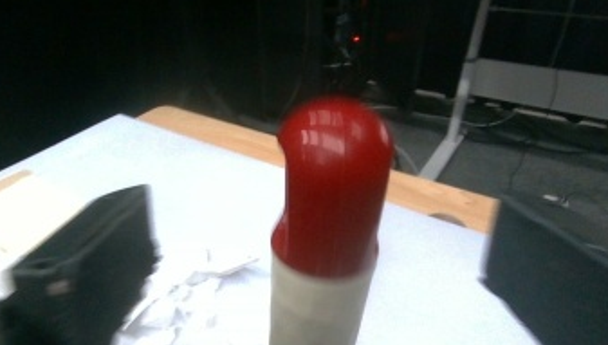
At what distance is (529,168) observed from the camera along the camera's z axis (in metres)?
1.666

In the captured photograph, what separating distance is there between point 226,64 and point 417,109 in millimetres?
1015

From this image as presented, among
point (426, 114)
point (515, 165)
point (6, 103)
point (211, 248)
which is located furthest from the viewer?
point (426, 114)

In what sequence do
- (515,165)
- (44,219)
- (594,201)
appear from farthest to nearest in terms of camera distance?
(515,165)
(594,201)
(44,219)

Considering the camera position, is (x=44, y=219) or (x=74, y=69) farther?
(x=74, y=69)

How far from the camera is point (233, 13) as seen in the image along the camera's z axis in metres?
1.520

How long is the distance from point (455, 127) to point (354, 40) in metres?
0.725

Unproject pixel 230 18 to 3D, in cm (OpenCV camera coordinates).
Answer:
(-29.1, -59.8, 153.3)

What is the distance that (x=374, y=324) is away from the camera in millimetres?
328

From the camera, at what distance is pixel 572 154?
5.733 feet

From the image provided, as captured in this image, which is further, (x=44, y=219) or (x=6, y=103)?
(x=6, y=103)

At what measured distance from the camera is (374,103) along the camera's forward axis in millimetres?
2171

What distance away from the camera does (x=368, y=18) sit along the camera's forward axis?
206.3cm

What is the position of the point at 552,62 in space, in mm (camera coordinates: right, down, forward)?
(934, -413, 1546)

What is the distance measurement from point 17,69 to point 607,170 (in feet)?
6.693

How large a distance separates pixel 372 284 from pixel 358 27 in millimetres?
1937

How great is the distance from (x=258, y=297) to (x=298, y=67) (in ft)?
4.401

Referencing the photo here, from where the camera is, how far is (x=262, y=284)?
14.23 inches

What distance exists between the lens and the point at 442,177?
1.612 m

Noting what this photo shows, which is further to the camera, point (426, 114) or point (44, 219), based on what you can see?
point (426, 114)

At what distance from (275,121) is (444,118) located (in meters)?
0.893

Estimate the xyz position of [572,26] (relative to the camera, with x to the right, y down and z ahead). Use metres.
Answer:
(0.945, -0.515, 1.457)

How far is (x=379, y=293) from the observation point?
355mm
